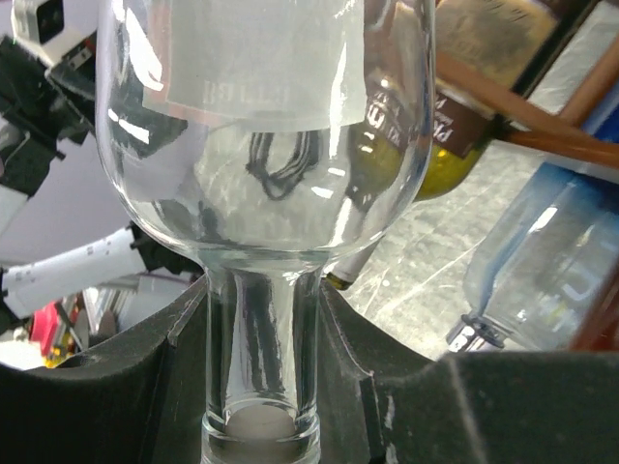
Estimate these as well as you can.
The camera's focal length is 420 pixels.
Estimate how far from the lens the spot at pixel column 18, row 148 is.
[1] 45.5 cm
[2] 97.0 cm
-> [1]
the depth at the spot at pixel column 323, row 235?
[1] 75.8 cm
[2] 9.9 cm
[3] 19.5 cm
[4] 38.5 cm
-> [2]
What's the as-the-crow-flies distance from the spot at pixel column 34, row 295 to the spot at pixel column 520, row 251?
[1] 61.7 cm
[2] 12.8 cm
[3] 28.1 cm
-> [1]
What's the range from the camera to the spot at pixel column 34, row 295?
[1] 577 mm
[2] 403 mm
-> [1]
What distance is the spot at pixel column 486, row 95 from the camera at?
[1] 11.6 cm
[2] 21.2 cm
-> [2]
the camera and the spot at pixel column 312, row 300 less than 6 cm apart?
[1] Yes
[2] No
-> [2]
